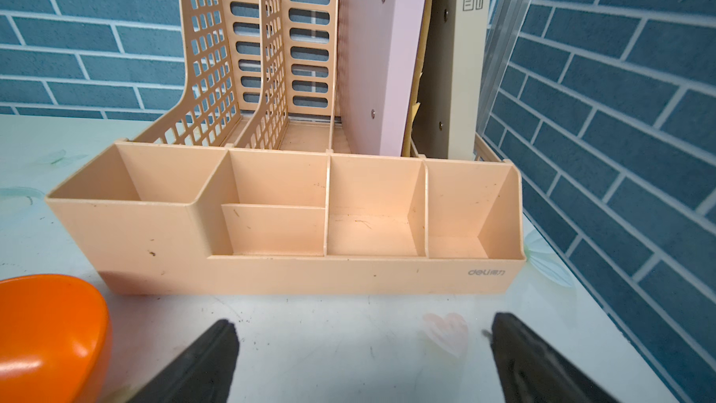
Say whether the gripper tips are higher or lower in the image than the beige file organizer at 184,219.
Lower.

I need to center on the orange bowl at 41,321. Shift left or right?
Left.

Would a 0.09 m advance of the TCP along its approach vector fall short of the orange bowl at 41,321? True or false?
False.

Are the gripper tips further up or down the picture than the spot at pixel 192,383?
Up.

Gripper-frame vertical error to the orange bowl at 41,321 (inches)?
2.5 in down.

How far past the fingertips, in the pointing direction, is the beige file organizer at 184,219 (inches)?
Approximately 3.1 in.

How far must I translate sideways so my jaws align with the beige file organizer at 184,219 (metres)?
0.112 m to the left.

